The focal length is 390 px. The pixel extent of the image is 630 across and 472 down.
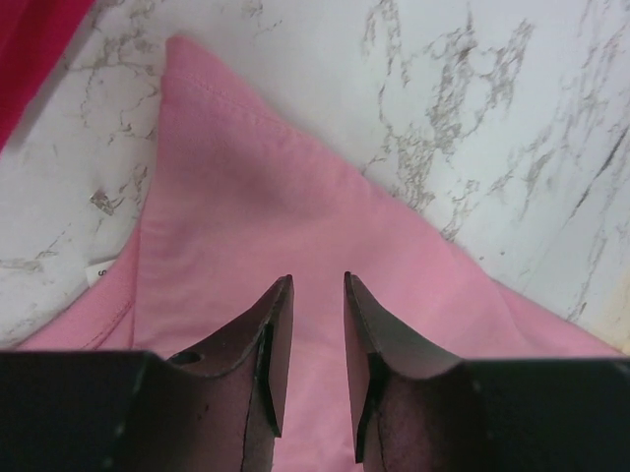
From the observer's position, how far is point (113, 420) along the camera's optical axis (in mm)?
32

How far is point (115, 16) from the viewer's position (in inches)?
5.20

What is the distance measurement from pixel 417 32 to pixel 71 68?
0.153 m

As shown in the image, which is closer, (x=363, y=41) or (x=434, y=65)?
(x=363, y=41)

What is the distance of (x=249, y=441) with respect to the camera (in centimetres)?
6.7

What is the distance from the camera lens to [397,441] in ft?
0.198

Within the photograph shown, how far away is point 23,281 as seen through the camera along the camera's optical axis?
14.5 centimetres

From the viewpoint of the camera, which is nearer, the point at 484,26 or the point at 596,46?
the point at 484,26

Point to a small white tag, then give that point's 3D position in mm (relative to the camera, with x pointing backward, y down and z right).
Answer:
(98, 273), at (-156, 15, -90)

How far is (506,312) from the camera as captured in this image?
0.294 m

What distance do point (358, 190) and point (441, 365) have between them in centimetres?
13.8

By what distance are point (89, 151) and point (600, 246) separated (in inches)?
15.96

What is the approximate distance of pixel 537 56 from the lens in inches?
9.24

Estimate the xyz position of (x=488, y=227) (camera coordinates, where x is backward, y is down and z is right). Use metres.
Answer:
(-0.265, -0.007, 0.116)

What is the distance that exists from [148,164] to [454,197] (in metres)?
0.175

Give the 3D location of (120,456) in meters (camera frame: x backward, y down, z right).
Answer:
(-0.032, 0.018, -0.017)

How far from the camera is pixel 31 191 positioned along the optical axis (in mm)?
137

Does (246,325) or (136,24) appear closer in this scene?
(246,325)
